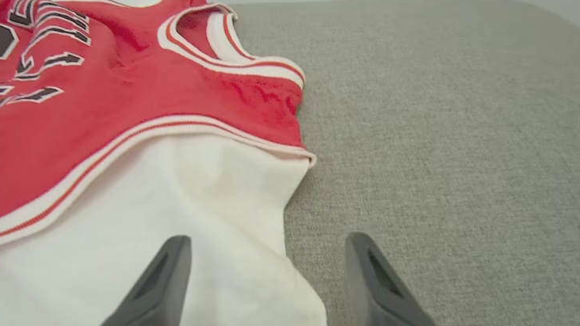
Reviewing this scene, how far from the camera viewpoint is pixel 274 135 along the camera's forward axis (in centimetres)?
18.4

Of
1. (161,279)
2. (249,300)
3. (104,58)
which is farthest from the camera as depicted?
(104,58)

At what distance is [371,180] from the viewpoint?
18.5 centimetres

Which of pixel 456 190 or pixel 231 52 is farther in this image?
pixel 231 52

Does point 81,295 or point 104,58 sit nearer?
point 81,295

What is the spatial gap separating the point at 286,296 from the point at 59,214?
93 millimetres

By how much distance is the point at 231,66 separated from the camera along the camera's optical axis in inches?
9.51

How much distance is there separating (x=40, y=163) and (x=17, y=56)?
151mm

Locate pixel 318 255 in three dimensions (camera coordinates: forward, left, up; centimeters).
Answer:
(15.3, -1.2, -3.7)

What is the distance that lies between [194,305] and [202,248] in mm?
20

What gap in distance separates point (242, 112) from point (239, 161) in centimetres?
4.4

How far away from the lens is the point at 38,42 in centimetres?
25.3

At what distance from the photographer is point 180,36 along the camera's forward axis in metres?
0.278

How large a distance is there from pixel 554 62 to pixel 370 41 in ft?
0.411

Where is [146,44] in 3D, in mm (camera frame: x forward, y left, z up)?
(280, 97, 79)

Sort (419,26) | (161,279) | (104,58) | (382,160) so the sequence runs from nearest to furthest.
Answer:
(161,279) < (382,160) < (104,58) < (419,26)

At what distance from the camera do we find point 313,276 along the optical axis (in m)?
0.146

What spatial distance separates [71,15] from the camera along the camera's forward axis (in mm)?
275

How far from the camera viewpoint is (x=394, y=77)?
255 millimetres

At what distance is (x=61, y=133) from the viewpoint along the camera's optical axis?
18.0 centimetres

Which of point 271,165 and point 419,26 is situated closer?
point 271,165

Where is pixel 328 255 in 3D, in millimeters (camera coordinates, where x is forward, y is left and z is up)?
(154, -16, -37)

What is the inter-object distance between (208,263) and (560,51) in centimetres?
30.3
